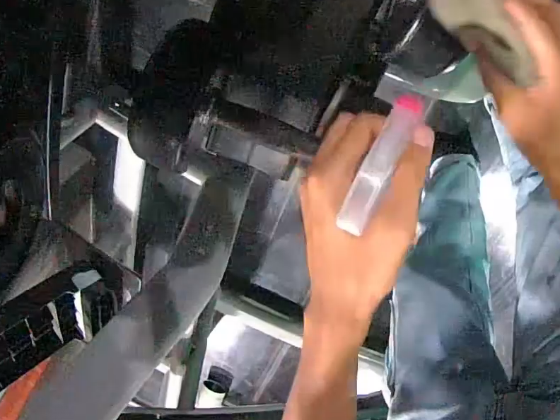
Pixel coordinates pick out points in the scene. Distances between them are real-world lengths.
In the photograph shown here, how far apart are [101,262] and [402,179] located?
46.65 inches

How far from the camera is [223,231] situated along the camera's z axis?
3.270 ft

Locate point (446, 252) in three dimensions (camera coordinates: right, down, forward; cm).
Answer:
(28.8, 8.1, 72.5)

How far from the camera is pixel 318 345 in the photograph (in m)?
0.275

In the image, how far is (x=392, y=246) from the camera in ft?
0.778

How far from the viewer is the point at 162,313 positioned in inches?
30.89

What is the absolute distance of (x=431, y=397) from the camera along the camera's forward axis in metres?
0.491

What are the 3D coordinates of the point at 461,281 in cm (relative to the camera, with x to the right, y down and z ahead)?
(28.9, 12.4, 66.2)

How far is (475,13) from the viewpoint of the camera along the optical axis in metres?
0.237

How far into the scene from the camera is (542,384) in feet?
1.278

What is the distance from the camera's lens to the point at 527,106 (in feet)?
0.820

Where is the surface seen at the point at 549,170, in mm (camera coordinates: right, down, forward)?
(187, -24, 261)

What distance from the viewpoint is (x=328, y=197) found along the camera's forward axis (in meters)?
0.252
